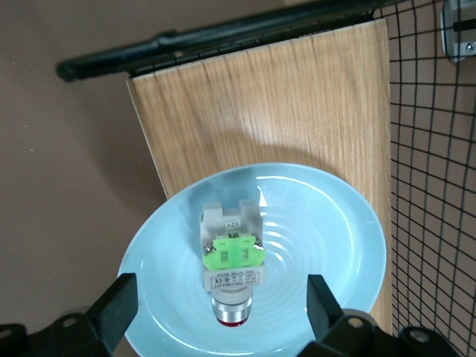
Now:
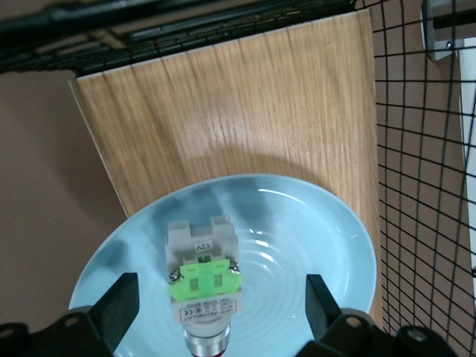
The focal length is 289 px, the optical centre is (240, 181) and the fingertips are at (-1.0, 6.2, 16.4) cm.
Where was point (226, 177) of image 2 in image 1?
[253, 165]
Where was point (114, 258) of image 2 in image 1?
[154, 235]
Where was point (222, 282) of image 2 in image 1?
[248, 255]
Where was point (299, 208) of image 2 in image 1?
[317, 196]
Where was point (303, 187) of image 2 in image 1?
[322, 176]
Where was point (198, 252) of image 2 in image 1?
[228, 229]
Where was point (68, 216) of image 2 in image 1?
[103, 201]
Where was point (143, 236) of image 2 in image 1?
[180, 216]
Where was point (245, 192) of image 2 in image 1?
[269, 179]
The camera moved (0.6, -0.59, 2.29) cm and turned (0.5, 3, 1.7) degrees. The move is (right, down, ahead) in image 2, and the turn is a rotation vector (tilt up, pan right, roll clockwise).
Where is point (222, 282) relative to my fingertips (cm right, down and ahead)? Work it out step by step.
Same point in image 1: (248, 255)
Lens distortion: small
Corrected for the turn = (248, 255) rotated by (-0.5, -3, -1.7) degrees = (235, 258)
Parallax in y = 258 - 282 = -24 px
Pixels from centre = 258 - 181 = 77 px
Depth = (focal length × move down - pixels from centre × move ahead) / parallax = (289 × (-0.59) - 77 × 2.29) / (-24) = (-170.51 - 176.33) / (-24) = -346.84 / (-24) = 14.5 cm
Right of the camera = (x - centre x) × depth / focal length = (222 - 240) × 14.5 / 289 = -0.9 cm
Down from the camera = (y - centre y) × depth / focal length = (282 - 181) × 14.5 / 289 = 5.1 cm
From the fingertips = (right, down, depth) - fingertips = (-0.9, 5.1, 14.5) - (-1.0, 6.2, 16.4) = (0.1, -1.1, -1.9) cm
Between the fingers? maybe
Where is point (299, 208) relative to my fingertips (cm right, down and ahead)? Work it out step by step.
Same point in image 1: (317, 196)
Lens distortion: small
Corrected for the turn = (317, 196) rotated by (-0.5, -3, -1.7) degrees = (301, 196)
Parallax in y = 196 - 208 = -12 px
Pixels from centre = 196 - 181 = 15 px
Depth = (focal length × move down - pixels from centre × move ahead) / parallax = (289 × (-0.59) - 15 × 2.29) / (-12) = (-170.51 - 34.35) / (-12) = -204.86 / (-12) = 17.1 cm
Right of the camera = (x - centre x) × depth / focal length = (299 - 240) × 17.1 / 289 = 3.5 cm
Down from the camera = (y - centre y) × depth / focal length = (208 - 181) × 17.1 / 289 = 1.6 cm
From the fingertips = (right, down, depth) - fingertips = (3.5, 1.6, 17.1) - (-1.0, 6.2, 16.4) = (4.5, -4.6, 0.7) cm
Between the fingers? no
